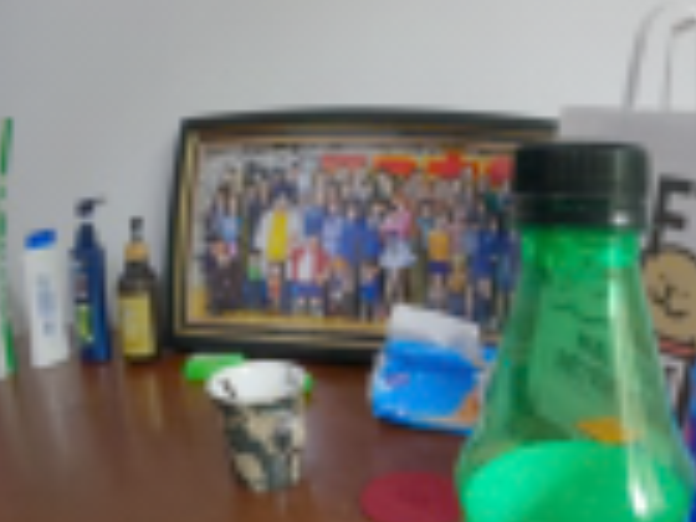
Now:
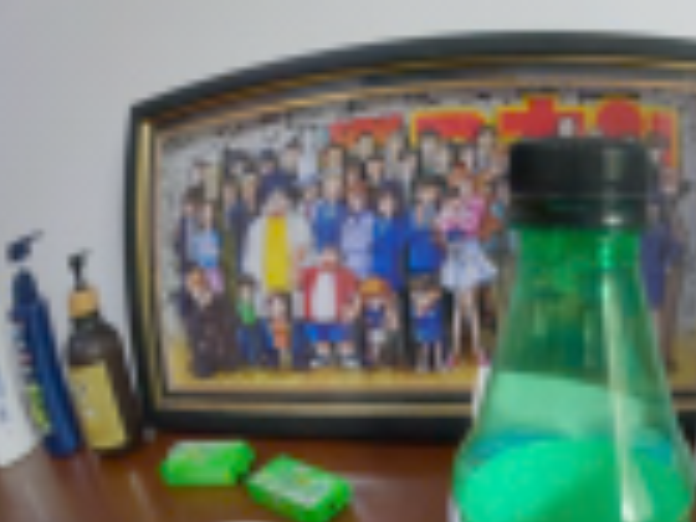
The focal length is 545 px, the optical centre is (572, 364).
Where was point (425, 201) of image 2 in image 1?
[375, 213]
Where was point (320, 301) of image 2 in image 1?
[303, 269]
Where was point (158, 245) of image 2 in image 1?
[193, 220]
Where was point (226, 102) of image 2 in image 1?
[251, 130]
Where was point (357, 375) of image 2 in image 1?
[321, 320]
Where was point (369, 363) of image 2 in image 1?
[329, 312]
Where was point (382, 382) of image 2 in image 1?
[336, 325]
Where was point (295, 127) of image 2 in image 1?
[297, 154]
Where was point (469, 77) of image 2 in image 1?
[410, 134]
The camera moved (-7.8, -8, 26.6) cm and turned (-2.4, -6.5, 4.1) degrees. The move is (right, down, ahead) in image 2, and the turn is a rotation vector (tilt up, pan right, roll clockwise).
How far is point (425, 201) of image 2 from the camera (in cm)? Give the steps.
In image 1: (375, 213)
Lens distortion: too large to triangulate
Depth by eye ~ 43.6 cm
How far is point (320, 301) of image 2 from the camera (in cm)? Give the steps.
In image 1: (303, 269)
Lens distortion: too large to triangulate
Depth by eye ~ 44.7 cm
